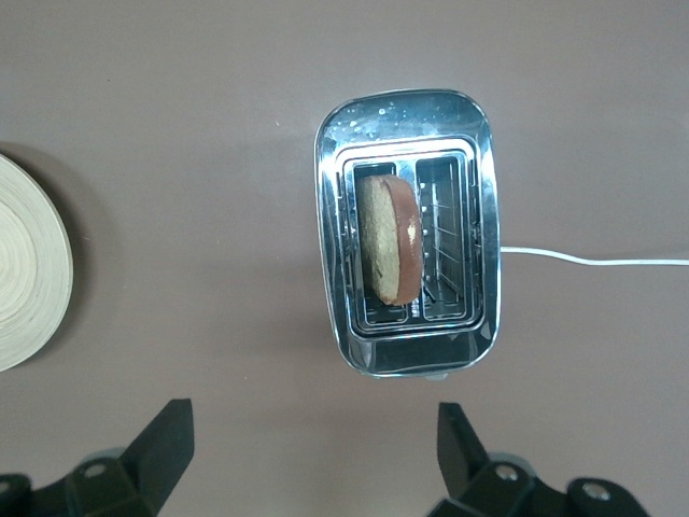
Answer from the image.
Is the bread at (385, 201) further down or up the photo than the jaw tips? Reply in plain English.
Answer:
The bread at (385, 201) is further up in the photo.
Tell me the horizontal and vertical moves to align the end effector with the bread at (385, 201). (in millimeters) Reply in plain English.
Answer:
Shift 42 mm to the right and 86 mm up.
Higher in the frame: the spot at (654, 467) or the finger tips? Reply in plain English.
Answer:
In the frame, the finger tips appear higher than the spot at (654, 467).
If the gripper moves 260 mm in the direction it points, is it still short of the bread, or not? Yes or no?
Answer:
no
